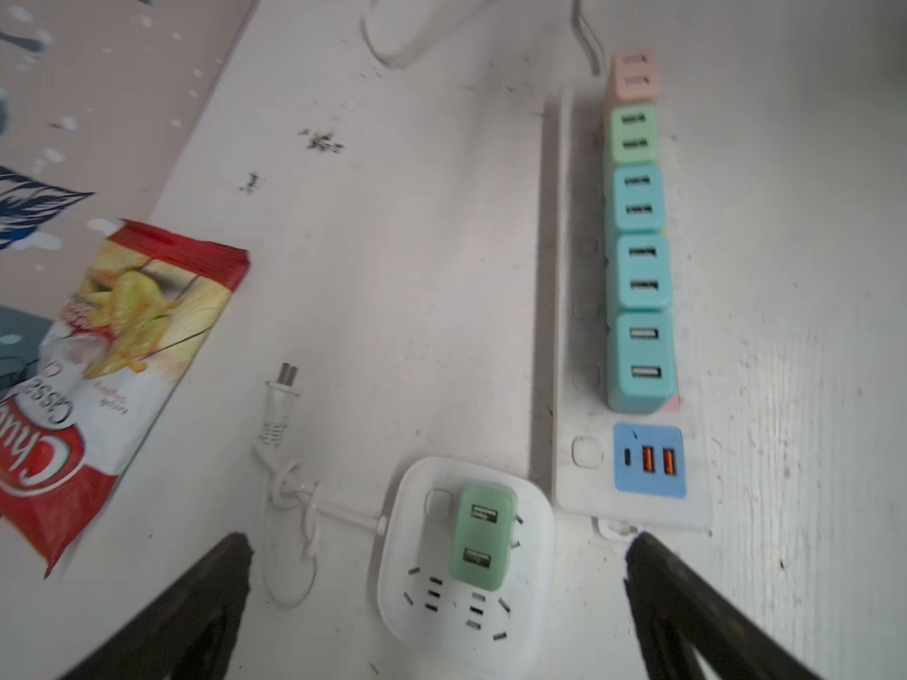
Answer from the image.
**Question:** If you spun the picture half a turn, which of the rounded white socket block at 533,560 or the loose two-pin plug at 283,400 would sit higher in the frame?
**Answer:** the rounded white socket block

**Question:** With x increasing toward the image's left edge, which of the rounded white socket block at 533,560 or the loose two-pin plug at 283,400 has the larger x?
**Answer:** the loose two-pin plug

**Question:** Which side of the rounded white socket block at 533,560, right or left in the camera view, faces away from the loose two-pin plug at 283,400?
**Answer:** right

